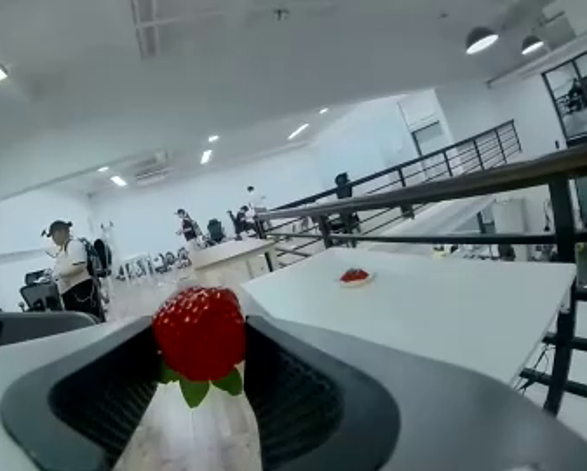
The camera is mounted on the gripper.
- In terms of depth, which comes first from the camera: point <434, 95> or point <96, 166>?
- Between point <96, 166> and point <434, 95>, the nearer to the camera turns out to be point <96, 166>.
- In terms of depth, which comes first from the camera: point <2, 229> or point <147, 218>?
- Between point <147, 218> and point <2, 229>, the nearer to the camera turns out to be point <2, 229>.
- In terms of depth, which comes first from the camera: point <108, 40> or point <25, 11>?
- Between point <25, 11> and point <108, 40>, the nearer to the camera turns out to be point <25, 11>.
- Point <272, 304> — depth?
- Measured from the camera, point <272, 304> is 1.07 meters away.
- Work out how far point <96, 166> is from point <108, 40>.
- In the real scene, point <96, 166> and point <108, 40> are separated by 1.54 meters, point to point.
- What's the distance between point <272, 304> and point <147, 218>?
- From point <272, 304> to point <147, 218> it is 4.92 meters.
